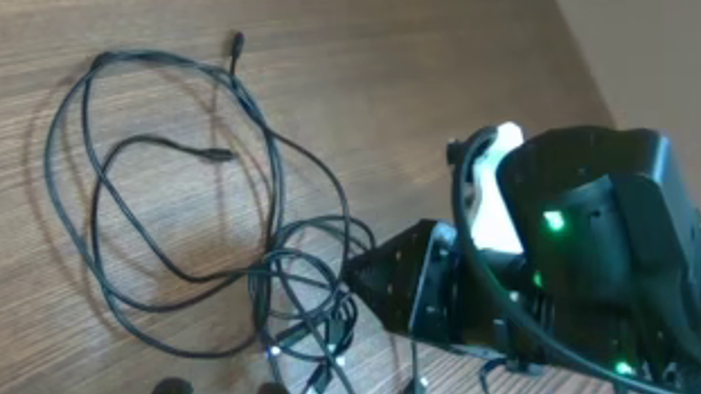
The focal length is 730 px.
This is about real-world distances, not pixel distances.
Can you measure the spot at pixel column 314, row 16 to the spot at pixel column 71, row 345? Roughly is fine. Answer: Around 36 cm.
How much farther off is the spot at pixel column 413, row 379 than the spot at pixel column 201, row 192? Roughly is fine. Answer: About 10 cm.
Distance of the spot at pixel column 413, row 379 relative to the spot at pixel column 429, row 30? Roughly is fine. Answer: Straight line: 36 cm.
